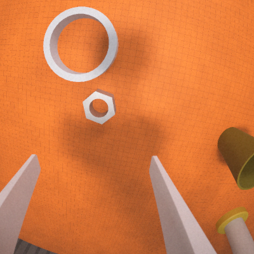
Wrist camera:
Range to the cup? Roughly is fine.
6 in, roughly.
how do i move the hand so it points straight at the cup, left/right and up/down
Roughly is fine.
The offset is 7 in right and 1 in down.
